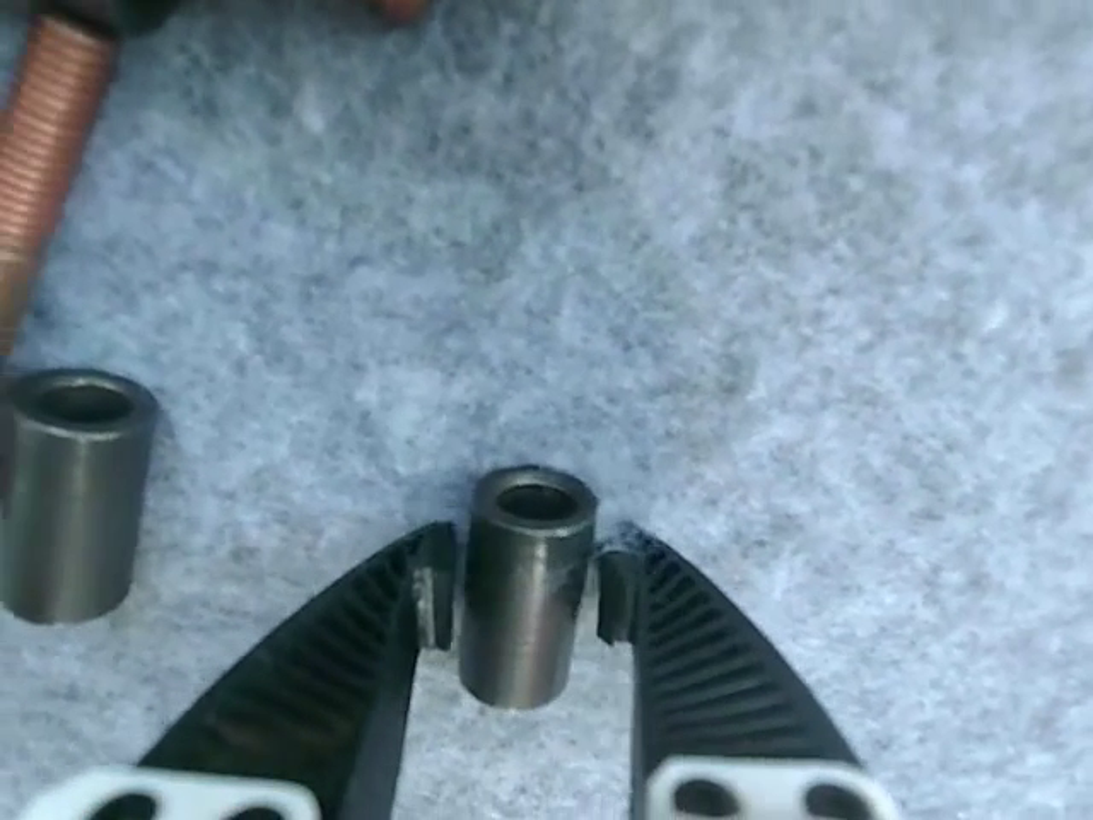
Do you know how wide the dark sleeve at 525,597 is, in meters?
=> The width across the dark sleeve at 525,597 works out to 0.017 meters.
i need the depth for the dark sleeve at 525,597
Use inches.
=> The camera sees the dark sleeve at 525,597 at a depth of 4.1 inches.
